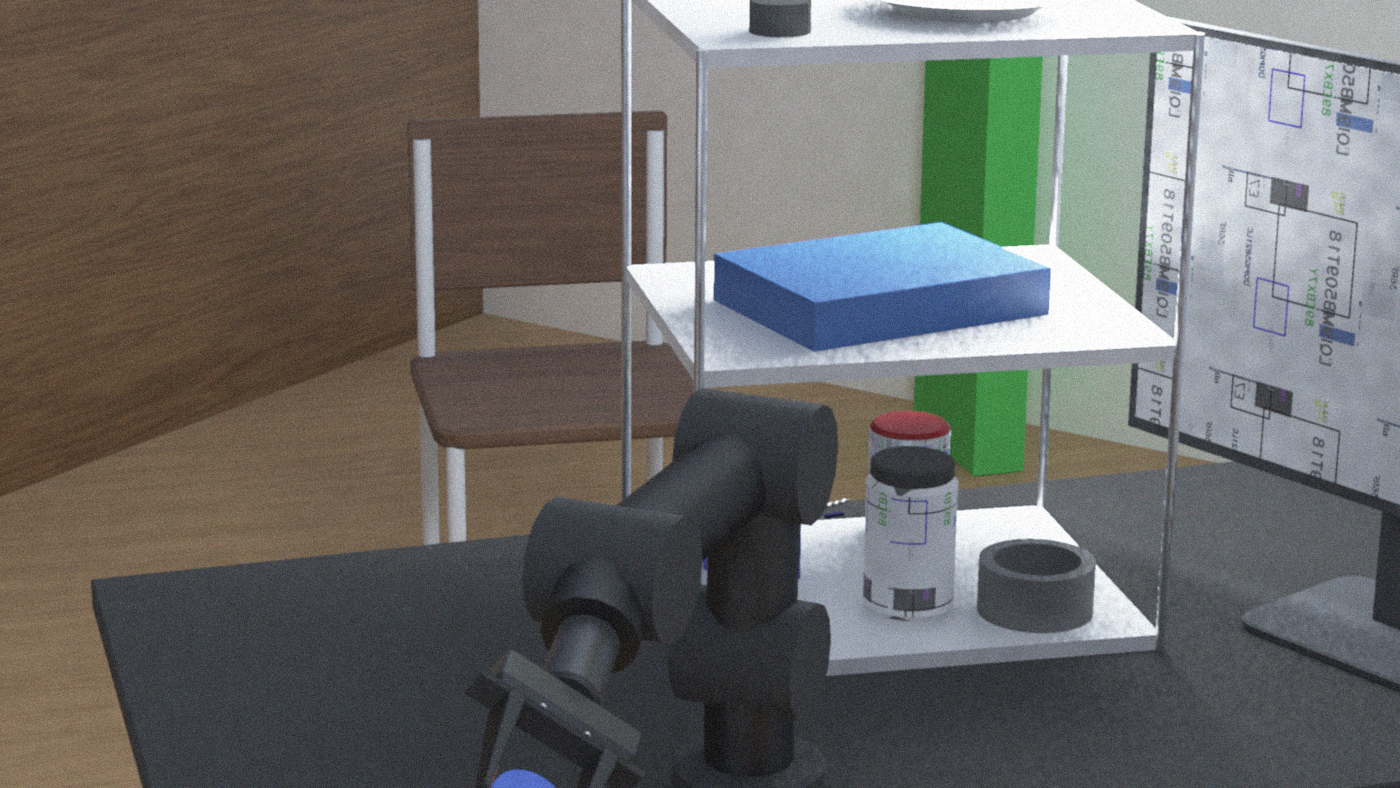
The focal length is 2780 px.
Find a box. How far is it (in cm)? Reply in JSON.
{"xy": [880, 286], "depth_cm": 229.1}
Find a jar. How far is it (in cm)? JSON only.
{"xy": [910, 533], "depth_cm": 235.9}
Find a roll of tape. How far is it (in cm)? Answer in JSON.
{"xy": [1036, 585], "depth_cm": 235.4}
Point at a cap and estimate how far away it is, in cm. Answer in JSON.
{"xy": [780, 18], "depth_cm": 217.1}
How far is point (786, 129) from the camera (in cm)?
582.3
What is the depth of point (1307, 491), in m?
2.748
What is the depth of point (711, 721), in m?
2.056
